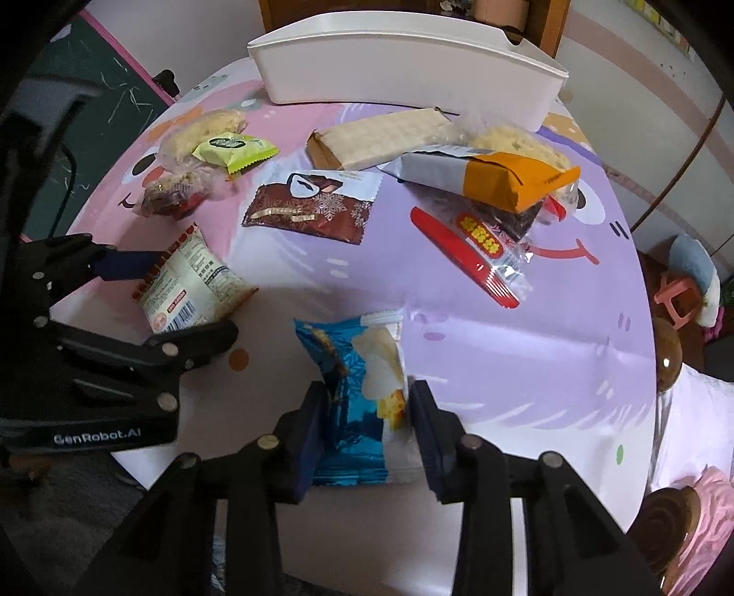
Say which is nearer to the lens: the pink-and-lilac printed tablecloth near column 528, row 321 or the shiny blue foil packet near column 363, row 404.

The shiny blue foil packet.

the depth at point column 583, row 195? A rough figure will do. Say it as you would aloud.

Eighteen centimetres.

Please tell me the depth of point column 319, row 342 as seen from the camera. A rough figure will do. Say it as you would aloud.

Ten centimetres.

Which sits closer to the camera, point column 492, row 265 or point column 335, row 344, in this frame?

Point column 335, row 344.

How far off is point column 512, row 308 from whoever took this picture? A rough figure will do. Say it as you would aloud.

Fourteen centimetres.

